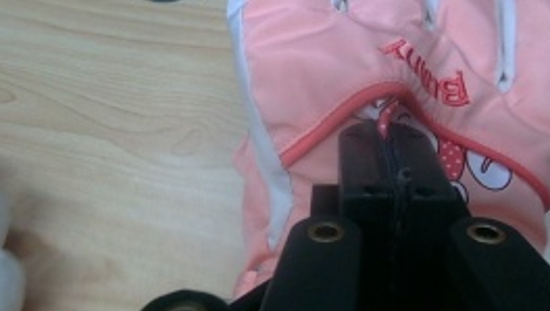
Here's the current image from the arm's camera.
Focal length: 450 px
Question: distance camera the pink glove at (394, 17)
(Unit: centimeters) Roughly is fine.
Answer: 12

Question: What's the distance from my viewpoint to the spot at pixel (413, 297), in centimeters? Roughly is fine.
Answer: 8

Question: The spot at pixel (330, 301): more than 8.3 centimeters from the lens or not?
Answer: nope

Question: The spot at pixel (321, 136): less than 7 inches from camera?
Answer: yep

